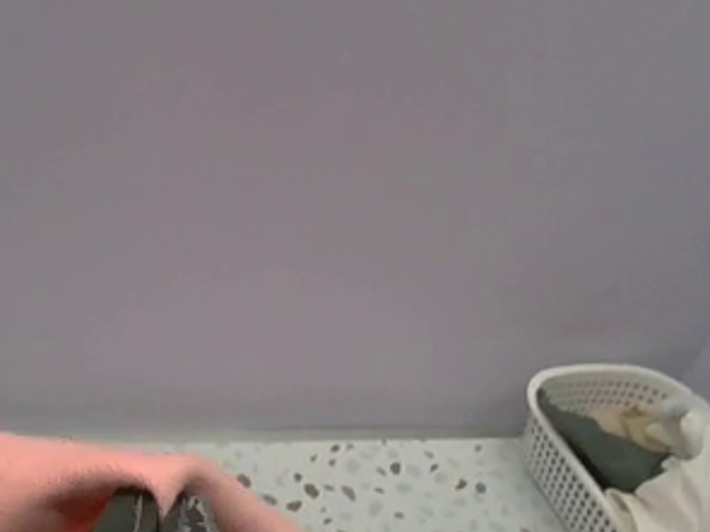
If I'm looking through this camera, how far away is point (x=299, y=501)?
92.8 cm
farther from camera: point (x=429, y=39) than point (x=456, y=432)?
nope
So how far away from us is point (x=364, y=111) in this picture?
82.7 cm
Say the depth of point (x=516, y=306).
103.7 cm
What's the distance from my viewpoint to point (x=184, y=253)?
84.7 cm
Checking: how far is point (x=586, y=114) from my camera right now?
91.2 cm
